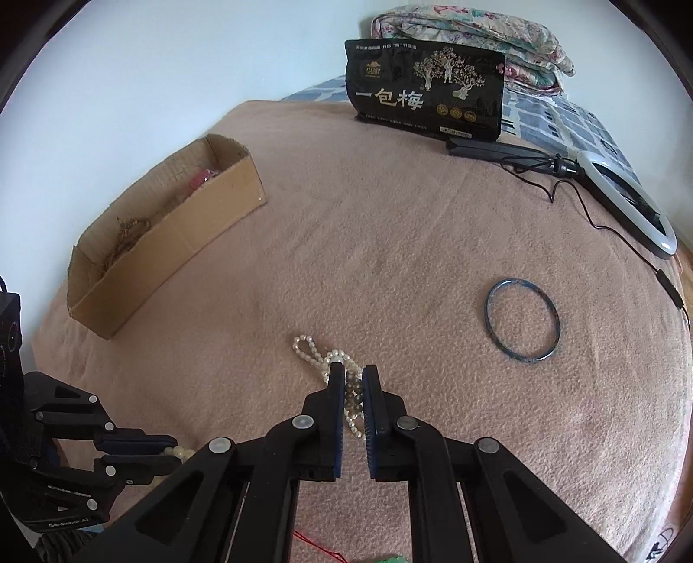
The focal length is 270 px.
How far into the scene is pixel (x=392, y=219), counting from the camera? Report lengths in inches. about 9.3 inches
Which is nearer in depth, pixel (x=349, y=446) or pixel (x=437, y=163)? pixel (x=349, y=446)
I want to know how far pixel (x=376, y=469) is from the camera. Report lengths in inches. about 2.6 inches
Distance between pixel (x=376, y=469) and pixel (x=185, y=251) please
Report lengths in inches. about 10.2 inches
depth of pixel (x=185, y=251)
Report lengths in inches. about 9.1 inches
